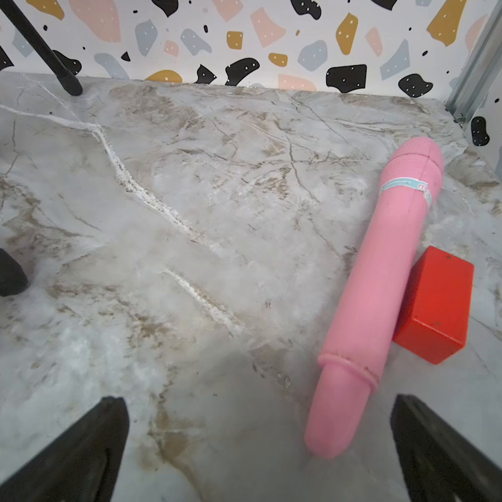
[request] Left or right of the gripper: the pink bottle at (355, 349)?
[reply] Right
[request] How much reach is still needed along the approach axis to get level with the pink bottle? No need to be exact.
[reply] 4 centimetres
